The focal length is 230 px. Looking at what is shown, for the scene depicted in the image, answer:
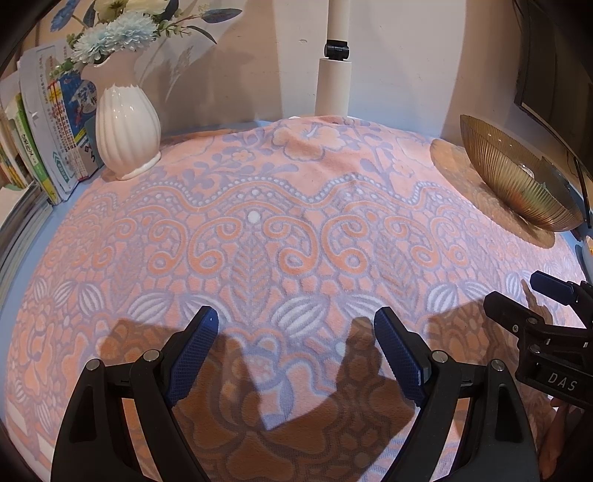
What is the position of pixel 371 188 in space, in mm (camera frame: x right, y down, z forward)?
(74, -57, 205)

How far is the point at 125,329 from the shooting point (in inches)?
4.27

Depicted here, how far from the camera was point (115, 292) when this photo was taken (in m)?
0.12

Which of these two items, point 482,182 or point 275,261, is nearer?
point 275,261

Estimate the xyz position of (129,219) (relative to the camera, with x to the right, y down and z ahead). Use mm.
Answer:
(-155, -26, 173)

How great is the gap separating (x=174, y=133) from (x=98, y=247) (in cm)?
30.5

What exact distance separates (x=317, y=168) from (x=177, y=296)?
176 millimetres

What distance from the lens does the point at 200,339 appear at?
0.293 feet

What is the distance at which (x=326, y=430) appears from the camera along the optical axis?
0.269 ft

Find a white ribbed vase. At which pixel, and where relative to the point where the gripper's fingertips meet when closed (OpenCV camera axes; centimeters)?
(125, 125), offset (-19.1, -17.3, 4.8)

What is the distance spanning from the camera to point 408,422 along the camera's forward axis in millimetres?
80

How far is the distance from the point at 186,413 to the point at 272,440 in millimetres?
45

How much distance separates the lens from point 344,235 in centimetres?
16.5

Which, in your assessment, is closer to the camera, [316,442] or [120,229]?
[316,442]

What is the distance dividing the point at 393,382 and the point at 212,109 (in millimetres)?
450

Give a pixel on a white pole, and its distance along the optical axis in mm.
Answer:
[335, 74], 235 mm

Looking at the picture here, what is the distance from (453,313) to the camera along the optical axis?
0.393 ft

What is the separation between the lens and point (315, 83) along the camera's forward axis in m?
0.31

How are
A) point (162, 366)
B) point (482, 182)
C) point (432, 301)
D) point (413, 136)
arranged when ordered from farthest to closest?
point (413, 136) → point (482, 182) → point (432, 301) → point (162, 366)
